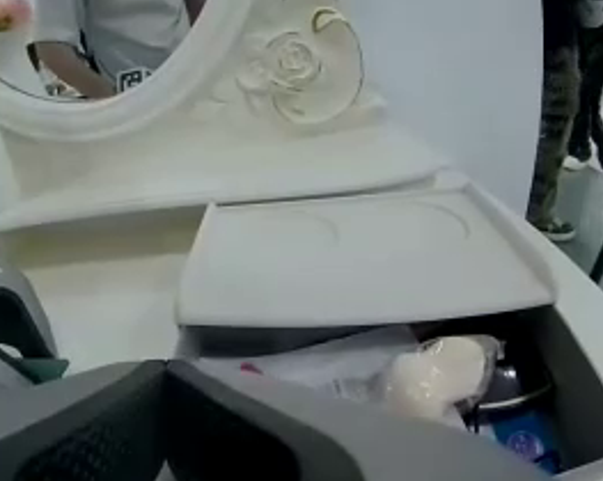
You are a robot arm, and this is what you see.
Q: distance camera the cream puff at (443,381)
(A) 9cm
(B) 18cm
A: B
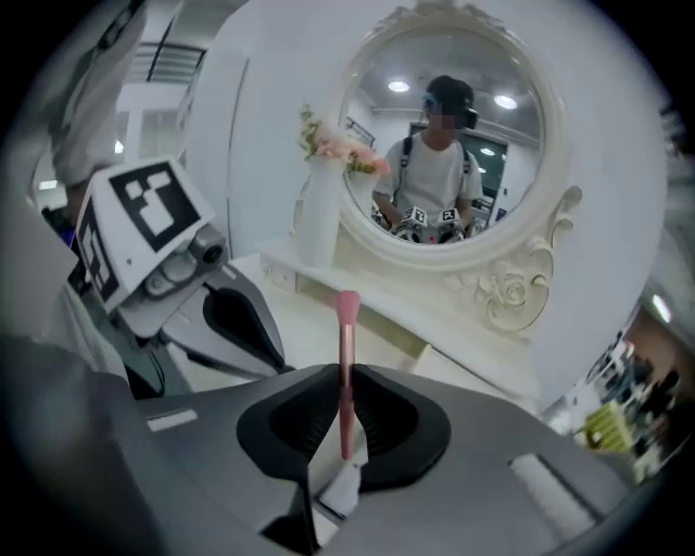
Q: distance camera point (294,215)
(A) 16cm
(B) 49cm
(C) 28cm
(D) 84cm
A: B
